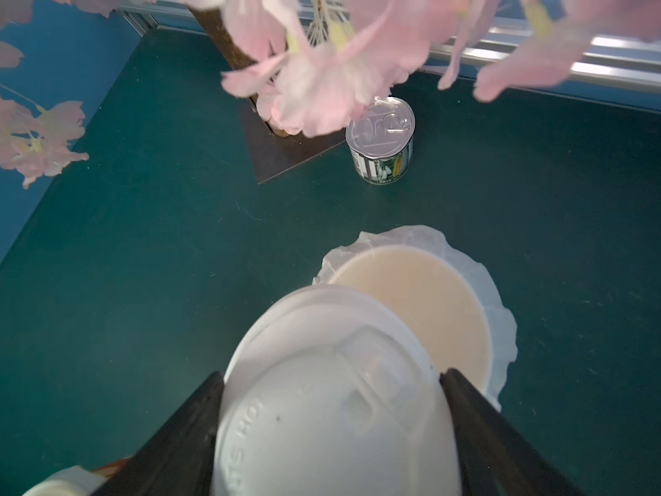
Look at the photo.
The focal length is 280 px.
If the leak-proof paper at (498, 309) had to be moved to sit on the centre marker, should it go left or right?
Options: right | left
left
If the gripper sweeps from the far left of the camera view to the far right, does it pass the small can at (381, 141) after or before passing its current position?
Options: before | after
after
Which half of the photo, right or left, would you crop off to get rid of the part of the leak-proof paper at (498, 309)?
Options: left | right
right
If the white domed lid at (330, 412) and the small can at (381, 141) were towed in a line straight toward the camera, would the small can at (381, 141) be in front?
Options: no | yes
no
